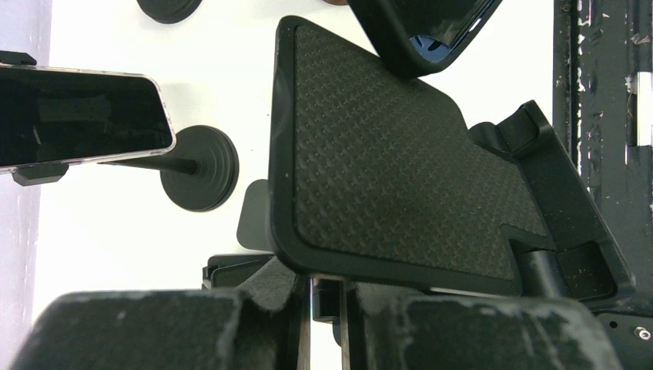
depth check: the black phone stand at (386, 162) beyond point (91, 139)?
no
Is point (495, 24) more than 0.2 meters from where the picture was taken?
yes
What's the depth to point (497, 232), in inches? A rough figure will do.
4 inches
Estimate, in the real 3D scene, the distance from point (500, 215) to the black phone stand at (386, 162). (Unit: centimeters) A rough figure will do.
4 centimeters
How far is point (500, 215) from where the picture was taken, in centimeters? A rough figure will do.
9 centimeters
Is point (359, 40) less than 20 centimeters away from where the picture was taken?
no
